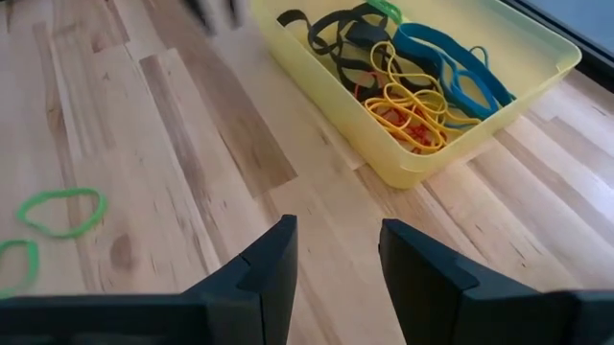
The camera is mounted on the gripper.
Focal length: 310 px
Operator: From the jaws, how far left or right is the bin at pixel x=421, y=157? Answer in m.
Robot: Compared with the fingertips, the bin at pixel x=421, y=157 sits off to the side by 0.060 meters to the right.
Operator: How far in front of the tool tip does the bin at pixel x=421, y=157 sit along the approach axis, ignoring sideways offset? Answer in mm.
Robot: Looking down the gripper's axis, the fingertips are behind the bin at pixel x=421, y=157 by 100 millimeters.
